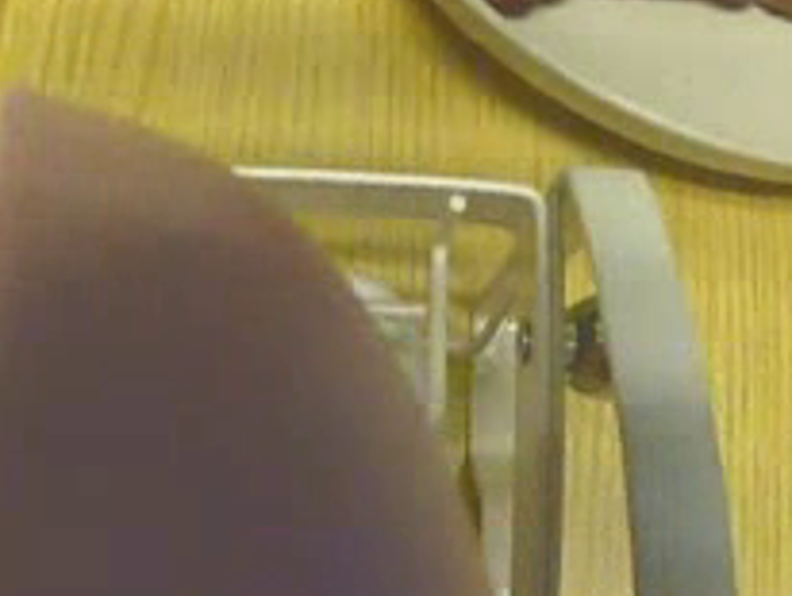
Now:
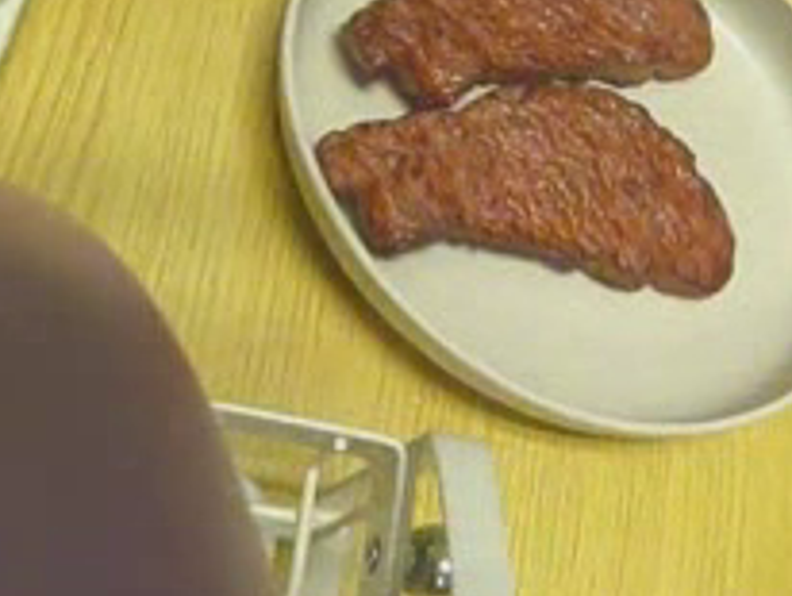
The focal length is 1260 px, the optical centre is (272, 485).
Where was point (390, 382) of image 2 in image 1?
[538, 146]
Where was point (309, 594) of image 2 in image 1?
[468, 425]
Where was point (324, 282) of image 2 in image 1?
[445, 46]
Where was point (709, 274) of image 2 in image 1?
out of view
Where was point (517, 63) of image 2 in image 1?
out of view
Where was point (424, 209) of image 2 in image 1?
out of view
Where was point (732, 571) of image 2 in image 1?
out of view
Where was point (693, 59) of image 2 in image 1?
out of view
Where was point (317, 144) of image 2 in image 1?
out of view
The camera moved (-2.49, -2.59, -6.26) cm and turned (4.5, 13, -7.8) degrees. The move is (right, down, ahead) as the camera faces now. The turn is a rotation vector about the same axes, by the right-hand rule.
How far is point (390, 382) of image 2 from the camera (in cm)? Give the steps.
In image 1: (538, 146)
Lens distortion: too large to triangulate
Estimated depth ≈ 34.6 cm
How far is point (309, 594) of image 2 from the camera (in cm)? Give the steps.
In image 1: (468, 425)
Lens distortion: too large to triangulate
Estimated depth ≈ 31.0 cm
